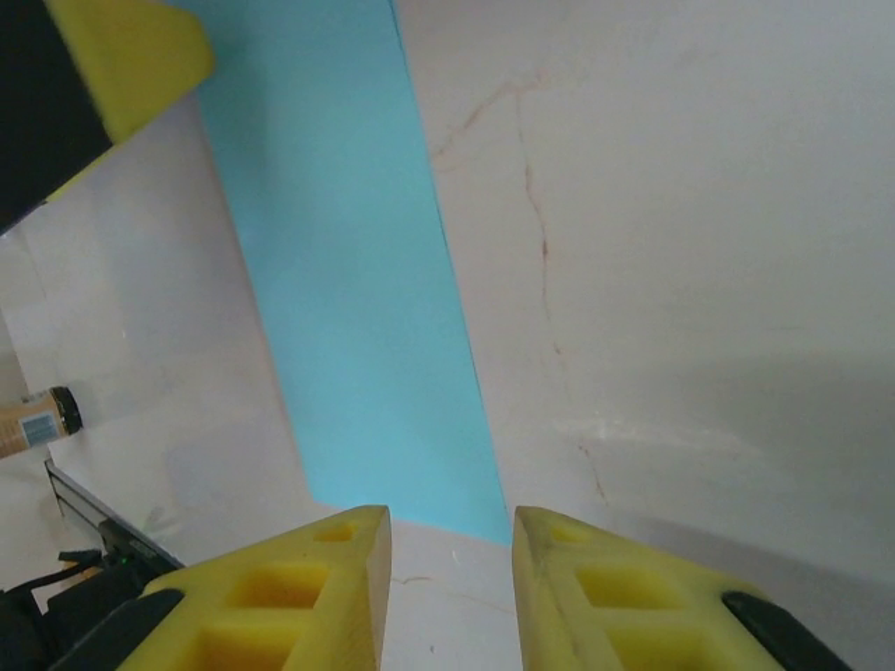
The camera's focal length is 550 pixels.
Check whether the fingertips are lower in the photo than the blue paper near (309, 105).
Yes.
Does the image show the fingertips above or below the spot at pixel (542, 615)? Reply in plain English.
In the image, the fingertips are above the spot at pixel (542, 615).
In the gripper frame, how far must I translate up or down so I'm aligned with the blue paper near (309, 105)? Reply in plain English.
Moving 6 cm up aligns it.
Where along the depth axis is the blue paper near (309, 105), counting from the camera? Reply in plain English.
About 16 cm.
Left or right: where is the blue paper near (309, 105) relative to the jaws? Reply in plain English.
Left.
